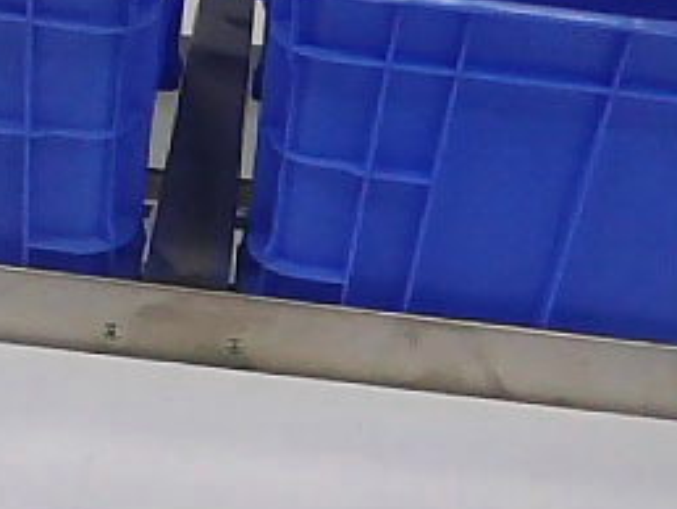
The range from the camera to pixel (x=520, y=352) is 59 cm.
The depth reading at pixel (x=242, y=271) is 60 cm.
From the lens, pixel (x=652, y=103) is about 54 cm away.
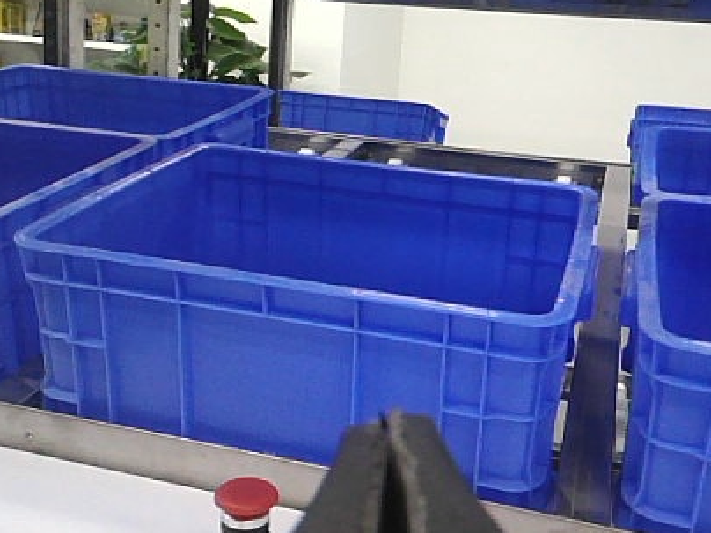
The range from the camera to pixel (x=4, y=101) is 132 cm.
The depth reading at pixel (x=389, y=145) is 159 cm.
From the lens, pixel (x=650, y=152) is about 100 cm away.
